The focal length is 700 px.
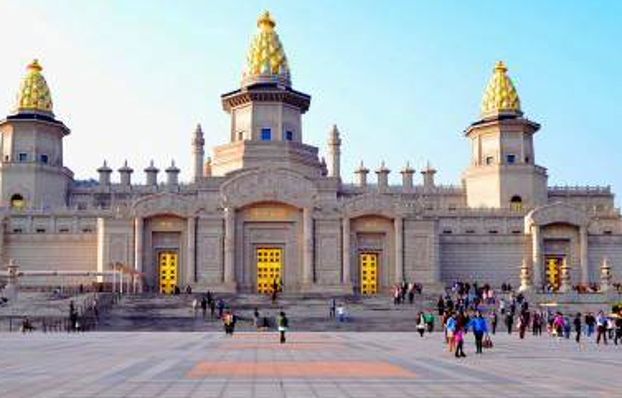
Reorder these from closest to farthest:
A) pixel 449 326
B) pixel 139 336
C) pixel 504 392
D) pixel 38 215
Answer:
1. pixel 504 392
2. pixel 449 326
3. pixel 139 336
4. pixel 38 215

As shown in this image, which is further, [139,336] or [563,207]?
[563,207]

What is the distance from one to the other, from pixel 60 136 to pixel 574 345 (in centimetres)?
5145

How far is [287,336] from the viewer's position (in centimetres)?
3122

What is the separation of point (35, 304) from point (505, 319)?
1041 inches

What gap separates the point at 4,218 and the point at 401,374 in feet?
151

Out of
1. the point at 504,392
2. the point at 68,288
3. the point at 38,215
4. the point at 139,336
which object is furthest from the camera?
the point at 38,215

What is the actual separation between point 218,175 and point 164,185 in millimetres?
8326

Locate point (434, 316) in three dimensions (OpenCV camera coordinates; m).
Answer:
(6.93, 6.62, 39.72)

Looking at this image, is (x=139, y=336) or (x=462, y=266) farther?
(x=462, y=266)

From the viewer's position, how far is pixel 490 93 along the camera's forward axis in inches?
2666

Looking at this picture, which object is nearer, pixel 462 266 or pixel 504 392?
pixel 504 392

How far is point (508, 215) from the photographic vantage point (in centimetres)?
5983

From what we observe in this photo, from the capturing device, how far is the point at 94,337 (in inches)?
1108

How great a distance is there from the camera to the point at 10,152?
6176 cm

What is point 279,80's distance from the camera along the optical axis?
207 ft

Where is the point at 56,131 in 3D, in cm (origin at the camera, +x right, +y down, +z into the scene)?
(-2333, -621, 6360)

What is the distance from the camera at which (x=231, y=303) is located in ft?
141

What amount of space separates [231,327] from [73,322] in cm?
825

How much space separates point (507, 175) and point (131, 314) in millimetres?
38605

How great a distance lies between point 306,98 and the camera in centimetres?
6282

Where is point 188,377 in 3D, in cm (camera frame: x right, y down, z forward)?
(-254, 370, 1426)

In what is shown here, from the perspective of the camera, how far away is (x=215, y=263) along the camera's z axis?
50.4m
